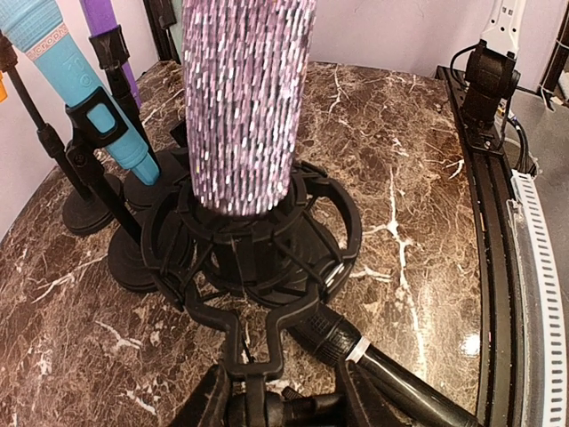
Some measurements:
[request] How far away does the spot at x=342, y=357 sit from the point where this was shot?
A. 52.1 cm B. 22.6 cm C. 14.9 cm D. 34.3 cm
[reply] B. 22.6 cm
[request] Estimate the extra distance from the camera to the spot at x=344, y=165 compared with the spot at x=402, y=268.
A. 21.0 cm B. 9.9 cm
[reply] B. 9.9 cm
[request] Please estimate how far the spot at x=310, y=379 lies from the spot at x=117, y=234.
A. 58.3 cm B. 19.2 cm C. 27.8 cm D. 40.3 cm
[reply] C. 27.8 cm
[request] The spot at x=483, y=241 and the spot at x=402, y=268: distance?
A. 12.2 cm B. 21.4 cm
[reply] A. 12.2 cm
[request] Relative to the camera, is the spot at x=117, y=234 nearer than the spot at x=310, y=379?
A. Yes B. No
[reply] B. No
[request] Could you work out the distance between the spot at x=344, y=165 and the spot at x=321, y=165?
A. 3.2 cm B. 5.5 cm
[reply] A. 3.2 cm
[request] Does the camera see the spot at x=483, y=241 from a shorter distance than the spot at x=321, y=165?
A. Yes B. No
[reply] A. Yes
